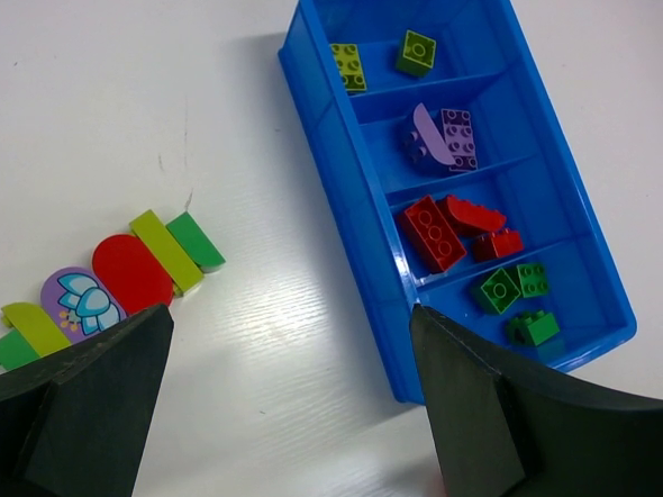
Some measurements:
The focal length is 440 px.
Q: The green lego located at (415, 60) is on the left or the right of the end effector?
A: Right.
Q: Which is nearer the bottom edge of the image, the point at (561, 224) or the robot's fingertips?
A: The robot's fingertips.
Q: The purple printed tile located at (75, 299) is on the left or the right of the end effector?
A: Left.
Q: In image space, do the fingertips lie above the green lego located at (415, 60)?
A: No.
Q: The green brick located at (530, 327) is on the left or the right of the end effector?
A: Right.
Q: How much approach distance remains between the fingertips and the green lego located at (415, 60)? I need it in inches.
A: 13.1 inches.
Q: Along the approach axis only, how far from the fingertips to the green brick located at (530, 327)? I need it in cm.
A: 12.2 centimetres.
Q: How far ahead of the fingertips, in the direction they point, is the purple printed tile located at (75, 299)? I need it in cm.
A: 8.7 centimetres.
